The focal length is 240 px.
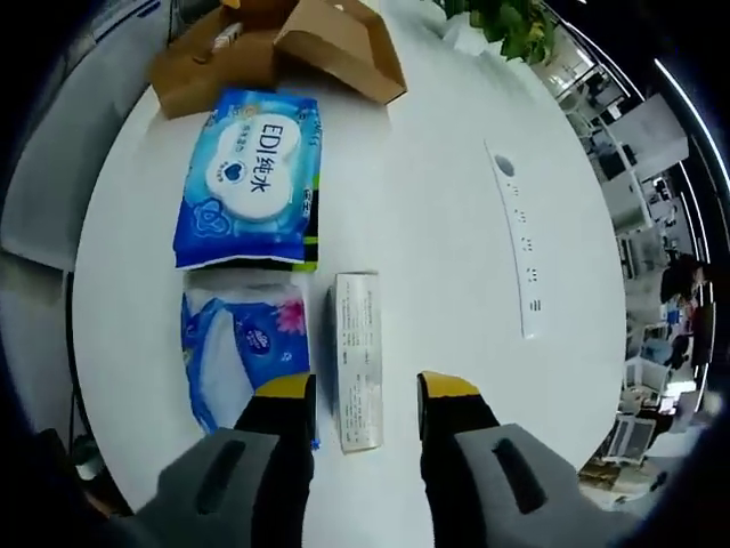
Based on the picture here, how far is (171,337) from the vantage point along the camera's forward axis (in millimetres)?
156

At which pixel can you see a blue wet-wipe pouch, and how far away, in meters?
(253, 171), 0.160 meters

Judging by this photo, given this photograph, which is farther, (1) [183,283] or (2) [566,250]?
(2) [566,250]

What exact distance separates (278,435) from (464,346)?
0.681ft

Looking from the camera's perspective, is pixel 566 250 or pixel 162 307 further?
pixel 566 250

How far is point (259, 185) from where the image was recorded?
160 mm

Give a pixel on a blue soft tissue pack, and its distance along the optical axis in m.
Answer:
(242, 348), 0.122 m

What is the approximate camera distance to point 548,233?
0.299m

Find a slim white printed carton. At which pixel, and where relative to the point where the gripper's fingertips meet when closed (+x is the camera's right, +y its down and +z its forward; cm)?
[356,360], offset (-1.7, -0.2, 0.8)

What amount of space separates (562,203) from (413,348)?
1.351 ft

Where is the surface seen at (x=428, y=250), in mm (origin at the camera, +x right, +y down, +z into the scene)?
(61, -19, 232)

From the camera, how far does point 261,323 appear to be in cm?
13.7

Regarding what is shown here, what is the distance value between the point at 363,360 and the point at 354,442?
0.186 ft

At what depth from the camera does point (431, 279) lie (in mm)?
227

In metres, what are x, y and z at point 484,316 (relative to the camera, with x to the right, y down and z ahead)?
(0.127, 0.051, 0.235)

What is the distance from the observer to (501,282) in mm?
250

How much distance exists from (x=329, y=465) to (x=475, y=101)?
0.568 meters

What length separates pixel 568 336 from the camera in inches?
10.78

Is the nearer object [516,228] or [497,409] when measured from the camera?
[497,409]

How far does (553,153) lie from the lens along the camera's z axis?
379 millimetres
